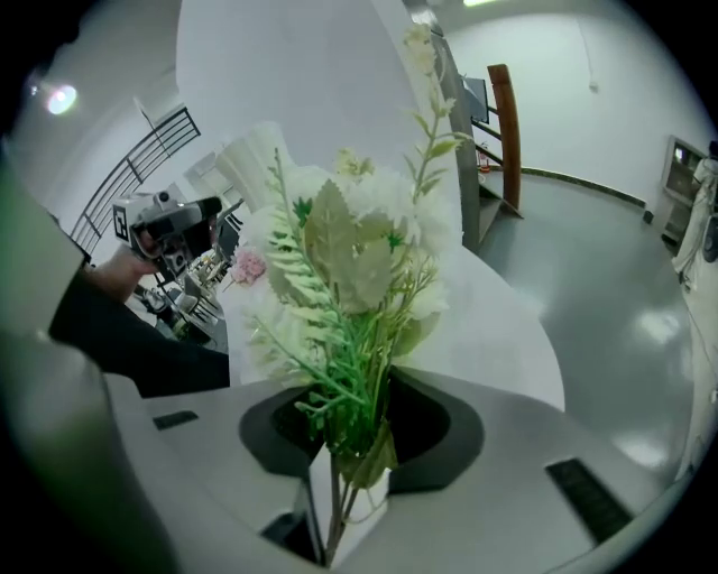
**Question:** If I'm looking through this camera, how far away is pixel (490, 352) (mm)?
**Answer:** 142 mm

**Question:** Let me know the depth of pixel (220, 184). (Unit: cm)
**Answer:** 288.7 cm

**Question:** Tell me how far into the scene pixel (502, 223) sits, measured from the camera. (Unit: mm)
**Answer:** 1219 mm

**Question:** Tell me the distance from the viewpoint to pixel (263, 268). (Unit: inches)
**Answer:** 19.3 in

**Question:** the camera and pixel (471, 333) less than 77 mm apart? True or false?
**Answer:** false

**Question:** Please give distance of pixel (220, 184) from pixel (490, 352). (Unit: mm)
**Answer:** 4906 mm

